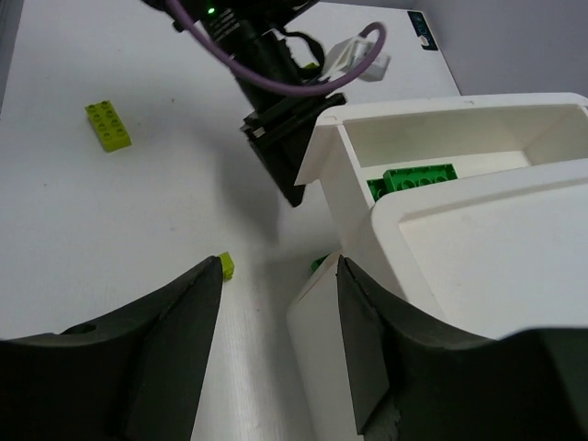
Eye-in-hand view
Current distance from fingertips to the green lego at pixel (107, 124)?
about 0.406 m
